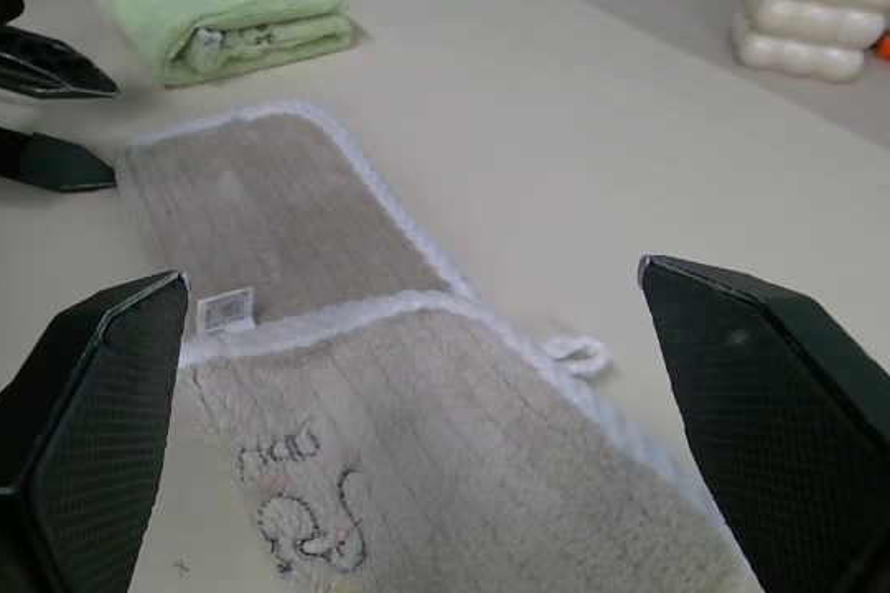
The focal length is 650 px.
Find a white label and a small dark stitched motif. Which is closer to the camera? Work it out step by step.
White label: at (223, 312), depth ≈ 27.2 cm
Small dark stitched motif: at (305, 522), depth ≈ 20.5 cm
Depths: 20.5 < 27.2
Closer to the camera: small dark stitched motif
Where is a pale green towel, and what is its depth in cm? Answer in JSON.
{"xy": [234, 7], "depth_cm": 42.8}
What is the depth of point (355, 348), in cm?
25.7
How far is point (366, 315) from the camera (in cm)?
27.0
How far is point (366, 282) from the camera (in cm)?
28.6
